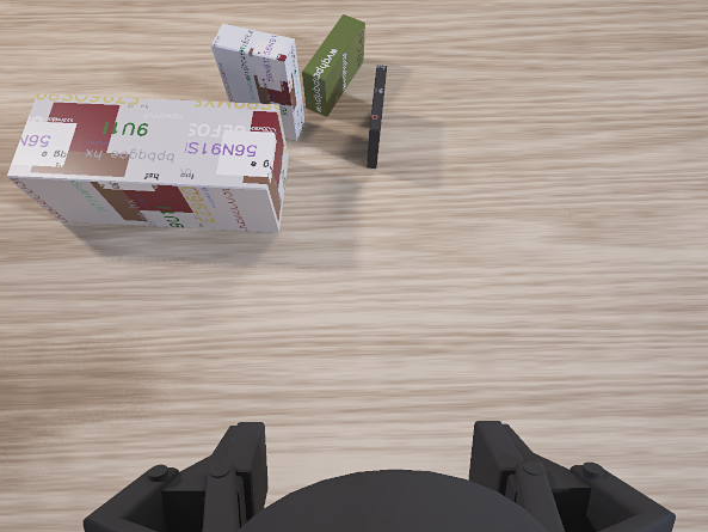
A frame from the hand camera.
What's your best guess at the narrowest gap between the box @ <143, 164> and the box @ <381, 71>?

6 cm

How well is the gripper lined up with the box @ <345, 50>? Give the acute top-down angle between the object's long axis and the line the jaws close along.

62 deg

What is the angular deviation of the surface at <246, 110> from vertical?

90 deg

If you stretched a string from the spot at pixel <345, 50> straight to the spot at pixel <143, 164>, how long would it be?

16 cm

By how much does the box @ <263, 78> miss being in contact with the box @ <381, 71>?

5 cm

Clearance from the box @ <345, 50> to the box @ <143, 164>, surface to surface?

4 cm

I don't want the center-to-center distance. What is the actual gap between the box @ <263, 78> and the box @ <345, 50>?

1 cm

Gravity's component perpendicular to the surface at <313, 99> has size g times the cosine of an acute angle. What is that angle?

90 deg

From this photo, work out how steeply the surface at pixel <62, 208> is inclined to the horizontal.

90 deg

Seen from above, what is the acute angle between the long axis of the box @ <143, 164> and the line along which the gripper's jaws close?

4 deg

